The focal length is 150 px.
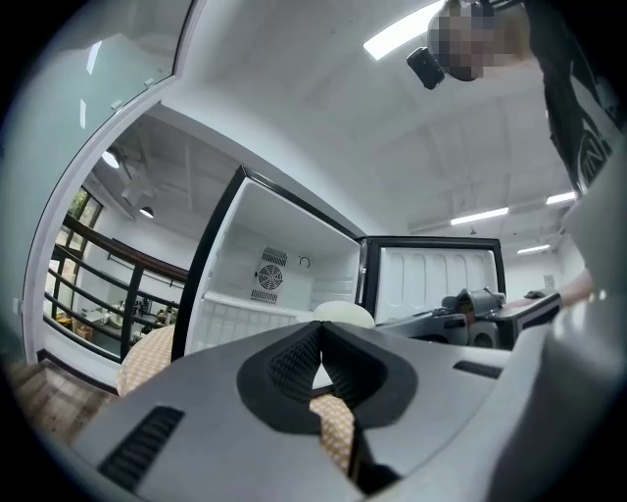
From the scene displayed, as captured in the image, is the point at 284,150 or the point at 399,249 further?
the point at 284,150

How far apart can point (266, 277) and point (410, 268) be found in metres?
0.428

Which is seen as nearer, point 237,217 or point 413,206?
point 237,217

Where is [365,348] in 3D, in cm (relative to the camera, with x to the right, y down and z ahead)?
(2.6, 5.1, 6.7)

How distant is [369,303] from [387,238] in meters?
0.191

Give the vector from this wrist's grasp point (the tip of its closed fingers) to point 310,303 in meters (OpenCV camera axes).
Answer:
(-0.029, 0.143, 0.425)

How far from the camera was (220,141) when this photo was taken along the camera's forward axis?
1046 mm

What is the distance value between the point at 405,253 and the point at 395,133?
275.0 centimetres

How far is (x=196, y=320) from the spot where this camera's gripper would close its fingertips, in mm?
217

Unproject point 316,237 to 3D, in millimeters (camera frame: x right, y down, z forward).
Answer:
(4, -39, 444)

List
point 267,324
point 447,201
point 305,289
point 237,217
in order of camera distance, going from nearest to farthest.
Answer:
1. point 237,217
2. point 267,324
3. point 305,289
4. point 447,201

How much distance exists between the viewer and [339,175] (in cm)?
208.0

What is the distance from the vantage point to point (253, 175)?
0.885 ft

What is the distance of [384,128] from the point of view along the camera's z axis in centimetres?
191.8

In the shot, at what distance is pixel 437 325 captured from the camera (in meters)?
0.117

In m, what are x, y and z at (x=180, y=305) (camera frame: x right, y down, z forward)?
(-0.202, 0.082, 0.170)

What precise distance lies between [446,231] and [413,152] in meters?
2.744

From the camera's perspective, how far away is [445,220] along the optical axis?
10.964ft

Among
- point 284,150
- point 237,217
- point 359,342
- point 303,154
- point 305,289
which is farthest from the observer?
point 303,154

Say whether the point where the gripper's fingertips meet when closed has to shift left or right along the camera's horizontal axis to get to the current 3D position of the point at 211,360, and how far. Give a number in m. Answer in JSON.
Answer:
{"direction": "left", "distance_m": 0.057}

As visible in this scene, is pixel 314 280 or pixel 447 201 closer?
pixel 314 280

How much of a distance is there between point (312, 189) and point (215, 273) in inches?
57.59

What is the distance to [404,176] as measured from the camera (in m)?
2.625

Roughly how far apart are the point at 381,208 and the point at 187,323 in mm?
3236

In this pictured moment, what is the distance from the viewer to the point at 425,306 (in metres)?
0.311

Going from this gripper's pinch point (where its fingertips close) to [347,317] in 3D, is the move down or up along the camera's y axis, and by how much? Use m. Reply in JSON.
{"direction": "down", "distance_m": 0.028}

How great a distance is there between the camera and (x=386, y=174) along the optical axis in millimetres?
2673
